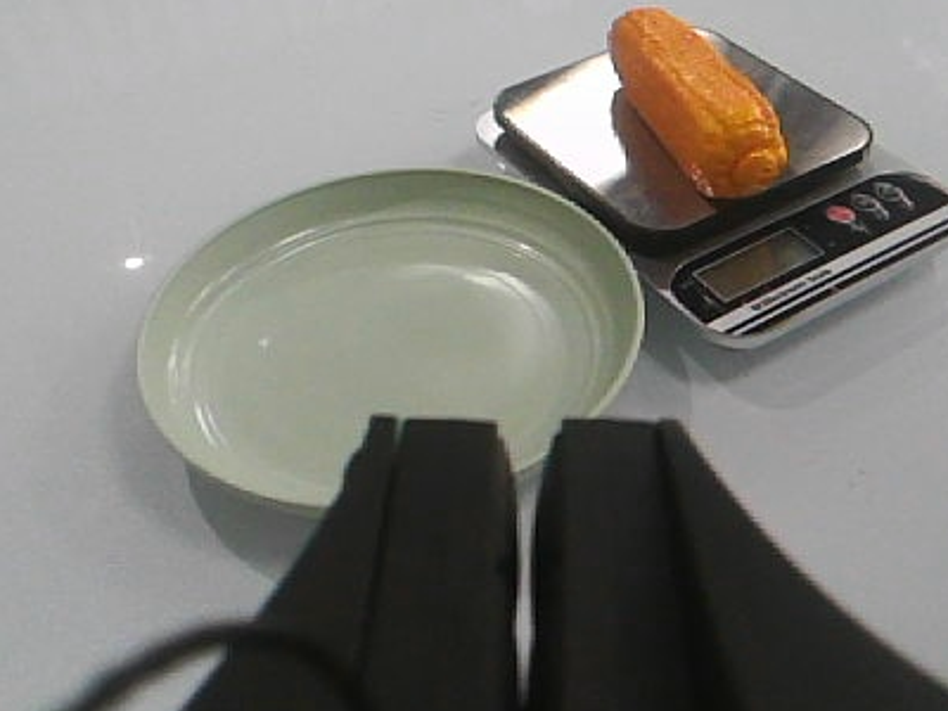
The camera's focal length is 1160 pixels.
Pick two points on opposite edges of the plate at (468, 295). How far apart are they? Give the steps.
Actual size ~ 19.4 cm
Opposite edges: (138, 379), (639, 286)
Apparent size = sqrt((639 - 138)**2 + (379 - 286)**2) = 510 px
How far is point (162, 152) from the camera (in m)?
0.613
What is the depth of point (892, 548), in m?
0.397
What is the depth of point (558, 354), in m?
0.465
